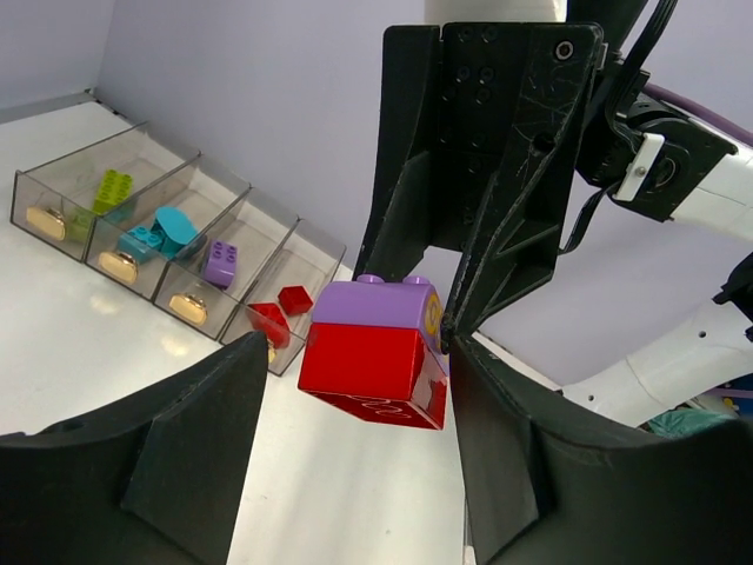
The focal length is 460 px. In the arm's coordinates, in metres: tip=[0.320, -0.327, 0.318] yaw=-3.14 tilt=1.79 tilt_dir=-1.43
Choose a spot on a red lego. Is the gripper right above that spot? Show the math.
Red lego: pixel (401, 389)
Going straight down, the gripper lands at: (354, 342)
Gap right in the picture ≈ 0.005 m
Gap up in the picture ≈ -0.032 m
Picture right, in the arm's axes = (cos(yaw), sin(yaw)) = (cos(-3.14), sin(-3.14)) = (-1.000, -0.002)
Picture up, in the arm's axes = (-sin(yaw), cos(yaw)) = (0.002, -1.000)
Move = gap right * picture right + gap up * picture up = 0.005 * (-1.000, -0.002) + (-0.032) * (0.002, -1.000) = (-0.005, 0.032) m
New position = tip + move = (0.320, -0.327) + (-0.005, 0.032) = (0.315, -0.295) m
Distance to move = sqrt((-0.005)^2 + 0.032^2) = 0.032 m
Lined up (within 0.02 m)? 0.032 >= 0.02, so no
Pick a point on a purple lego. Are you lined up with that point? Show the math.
Purple lego: pixel (220, 259)
Going straight down, the gripper lands at: (354, 342)
Gap right in the picture ≈ -0.055 m
Gap up in the picture ≈ 0.336 m
Picture right, in the arm's axes = (cos(yaw), sin(yaw)) = (cos(-3.14), sin(-3.14)) = (-1.000, -0.002)
Picture up, in the arm's axes = (-sin(yaw), cos(yaw)) = (0.002, -1.000)
Move = gap right * picture right + gap up * picture up = -0.055 * (-1.000, -0.002) + 0.336 * (0.002, -1.000) = (0.056, -0.336) m
New position = tip + move = (0.320, -0.327) + (0.056, -0.336) = (0.376, -0.663) m
Distance to move = sqrt(0.056^2 + (-0.336)^2) = 0.341 m
Lined up (within 0.02 m)? 0.341 >= 0.02, so no
